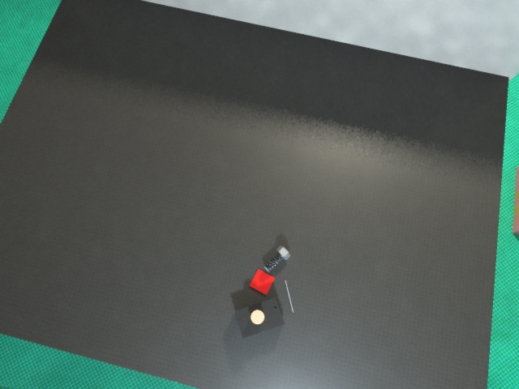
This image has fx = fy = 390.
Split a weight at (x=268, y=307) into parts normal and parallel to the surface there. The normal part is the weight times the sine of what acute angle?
About 90 degrees
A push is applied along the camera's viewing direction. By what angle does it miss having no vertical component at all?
About 73 degrees
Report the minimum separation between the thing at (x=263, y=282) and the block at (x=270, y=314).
About 0.5 inches
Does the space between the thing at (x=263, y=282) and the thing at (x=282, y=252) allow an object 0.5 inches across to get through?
Nope
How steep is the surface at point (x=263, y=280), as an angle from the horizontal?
About 0 degrees
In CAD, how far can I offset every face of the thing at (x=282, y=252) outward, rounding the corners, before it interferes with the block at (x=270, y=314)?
About 2.4 inches
